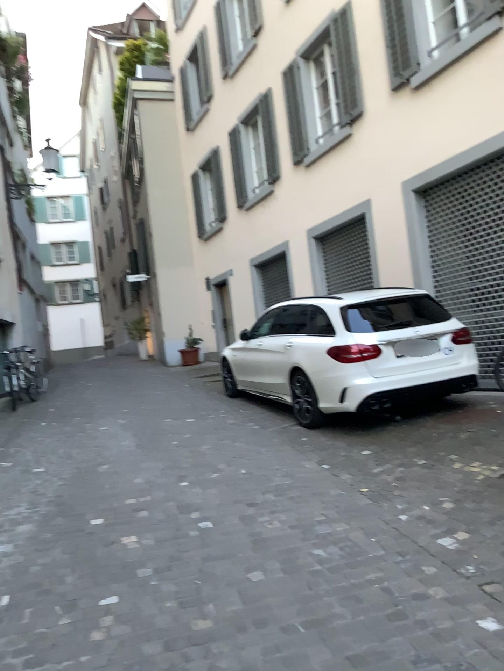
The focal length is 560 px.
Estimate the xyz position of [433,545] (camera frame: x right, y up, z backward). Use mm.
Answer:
(998, -1190, -3066)

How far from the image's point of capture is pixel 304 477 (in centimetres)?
441

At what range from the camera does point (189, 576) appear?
292cm

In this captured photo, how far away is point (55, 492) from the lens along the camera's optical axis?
176 inches

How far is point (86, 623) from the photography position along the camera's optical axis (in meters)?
2.56

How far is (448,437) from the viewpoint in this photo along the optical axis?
477 centimetres

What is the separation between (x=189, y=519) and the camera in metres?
3.70

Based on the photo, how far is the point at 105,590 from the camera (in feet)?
9.36

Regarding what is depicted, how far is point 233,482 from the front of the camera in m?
4.41

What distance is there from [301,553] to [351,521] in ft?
1.72

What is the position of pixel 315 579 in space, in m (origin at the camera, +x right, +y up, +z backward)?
(0.32, -1.25, -2.78)

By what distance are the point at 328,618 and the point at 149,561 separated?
1.14 m

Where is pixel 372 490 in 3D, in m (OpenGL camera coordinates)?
(0.87, -1.16, -3.99)

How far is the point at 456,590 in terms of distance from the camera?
2.60 metres
